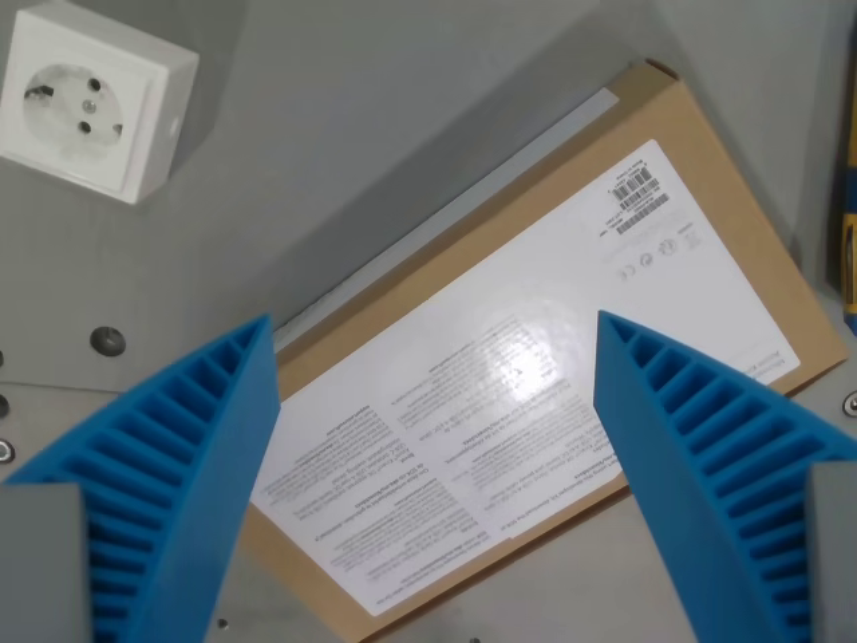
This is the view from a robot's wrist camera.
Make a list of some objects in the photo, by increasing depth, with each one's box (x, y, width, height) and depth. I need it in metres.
1. brown cardboard box: [242, 64, 604, 578]; 0.319 m
2. white power socket: [0, 1, 198, 203]; 0.344 m

